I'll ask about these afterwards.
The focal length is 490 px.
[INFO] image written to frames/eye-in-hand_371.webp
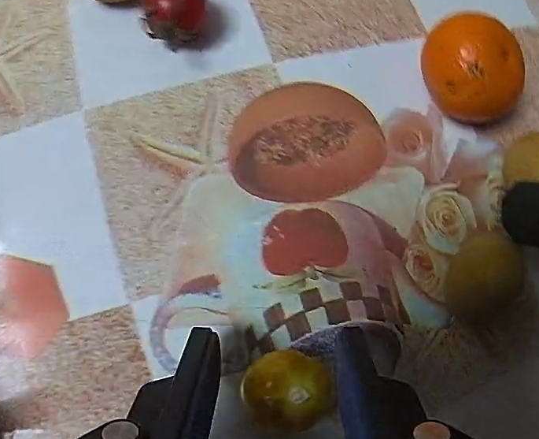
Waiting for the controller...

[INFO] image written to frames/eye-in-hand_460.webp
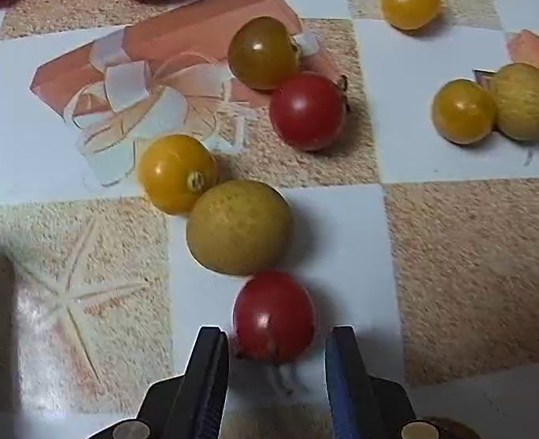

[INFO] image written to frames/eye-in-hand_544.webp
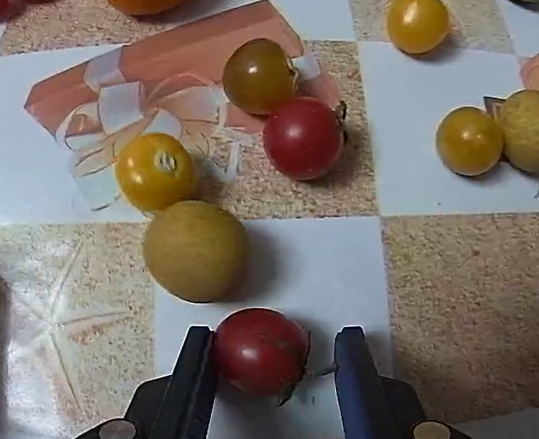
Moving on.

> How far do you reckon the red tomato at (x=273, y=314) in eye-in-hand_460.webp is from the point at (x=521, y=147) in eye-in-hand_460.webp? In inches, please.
4.3
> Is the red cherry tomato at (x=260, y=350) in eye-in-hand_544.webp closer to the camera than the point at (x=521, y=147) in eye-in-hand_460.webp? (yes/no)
yes
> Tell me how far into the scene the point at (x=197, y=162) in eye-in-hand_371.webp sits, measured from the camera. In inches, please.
5.9
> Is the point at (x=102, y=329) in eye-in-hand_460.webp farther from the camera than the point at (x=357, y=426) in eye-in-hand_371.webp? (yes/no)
yes
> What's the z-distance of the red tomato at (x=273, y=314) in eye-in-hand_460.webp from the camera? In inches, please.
4.7
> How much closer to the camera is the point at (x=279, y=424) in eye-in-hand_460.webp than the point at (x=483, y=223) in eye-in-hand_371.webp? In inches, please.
1.2
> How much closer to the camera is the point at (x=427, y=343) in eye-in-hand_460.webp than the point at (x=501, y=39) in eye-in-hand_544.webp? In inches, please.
1.1
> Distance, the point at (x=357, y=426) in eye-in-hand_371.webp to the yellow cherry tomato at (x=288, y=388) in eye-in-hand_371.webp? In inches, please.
1.4
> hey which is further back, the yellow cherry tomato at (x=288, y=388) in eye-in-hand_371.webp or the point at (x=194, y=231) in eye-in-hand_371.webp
point at (x=194, y=231) in eye-in-hand_371.webp
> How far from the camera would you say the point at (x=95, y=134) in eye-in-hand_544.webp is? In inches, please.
5.7
